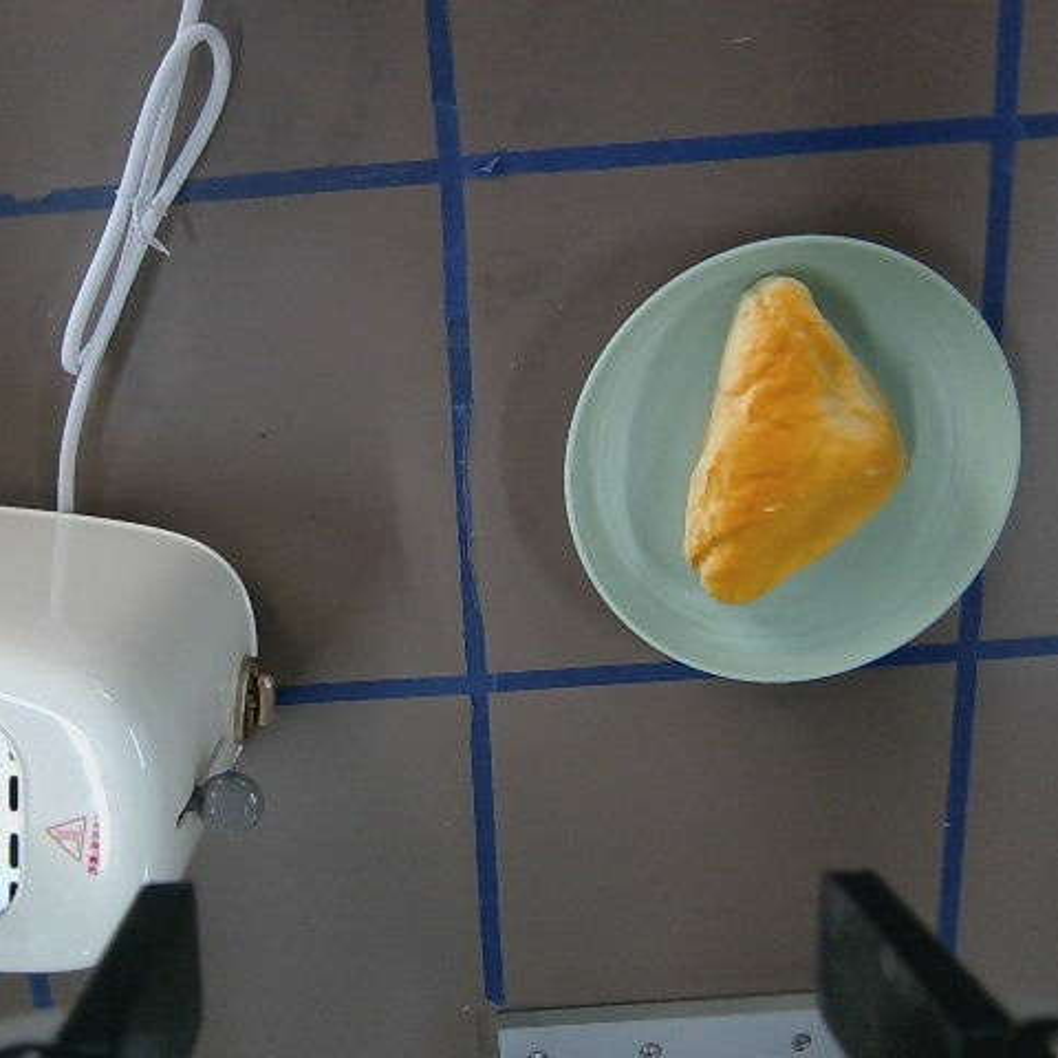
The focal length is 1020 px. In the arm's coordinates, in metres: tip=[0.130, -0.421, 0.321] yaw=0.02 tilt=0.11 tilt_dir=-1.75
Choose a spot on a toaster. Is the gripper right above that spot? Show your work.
Toaster: pixel (84, 644)
Where the gripper would land: (467, 514)
Error right in the picture ≈ -0.135 m
Error up in the picture ≈ -0.019 m
Picture right, in the arm's axes = (cos(yaw), sin(yaw)) = (cos(0.02), sin(0.02)) = (1.000, 0.020)
Picture up, in the arm's axes = (-sin(yaw), cos(yaw)) = (-0.020, 1.000)
Move = error right · picture right + error up · picture up = -0.135 · (1.000, 0.020) + (-0.019) · (-0.020, 1.000) = (-0.135, -0.022) m
Target = tip + move = (0.130, -0.421) + (-0.135, -0.022) = (-0.005, -0.443) m
Length of the move = √((-0.135)² + (-0.022)²) = 0.137 m
Lined up (within 0.02 m)? 0.137 ≥ 0.02, so no
